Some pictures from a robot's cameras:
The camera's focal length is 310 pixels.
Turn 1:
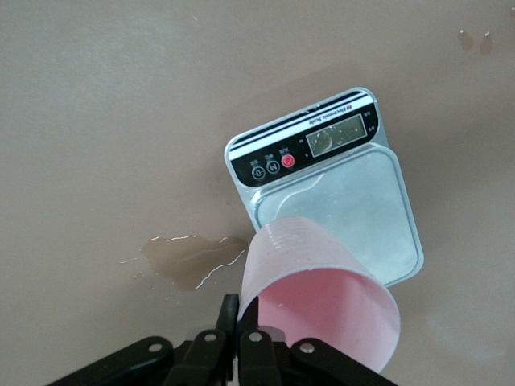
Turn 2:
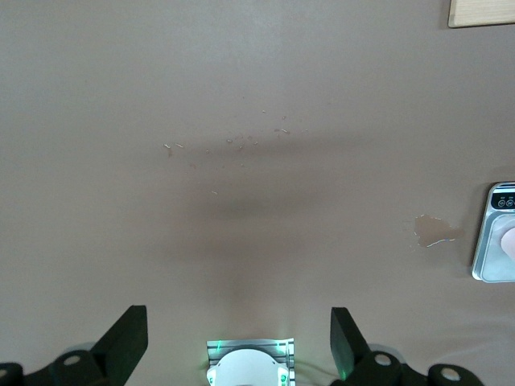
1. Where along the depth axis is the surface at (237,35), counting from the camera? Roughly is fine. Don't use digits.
Forty-seven centimetres
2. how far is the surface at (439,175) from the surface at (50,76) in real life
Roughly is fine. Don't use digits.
Sixty-eight centimetres
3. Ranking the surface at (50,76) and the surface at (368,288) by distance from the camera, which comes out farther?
The surface at (368,288)
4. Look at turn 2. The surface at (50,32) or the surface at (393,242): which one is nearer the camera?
The surface at (50,32)
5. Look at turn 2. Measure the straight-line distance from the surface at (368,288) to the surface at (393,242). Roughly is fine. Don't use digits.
Twelve centimetres
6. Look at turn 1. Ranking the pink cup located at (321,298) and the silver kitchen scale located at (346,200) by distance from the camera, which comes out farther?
The silver kitchen scale
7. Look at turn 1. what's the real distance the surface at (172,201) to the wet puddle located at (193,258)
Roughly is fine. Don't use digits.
Seven centimetres
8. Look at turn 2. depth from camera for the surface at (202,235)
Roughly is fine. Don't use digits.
Sixty centimetres
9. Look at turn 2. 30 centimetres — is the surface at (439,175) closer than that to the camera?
No
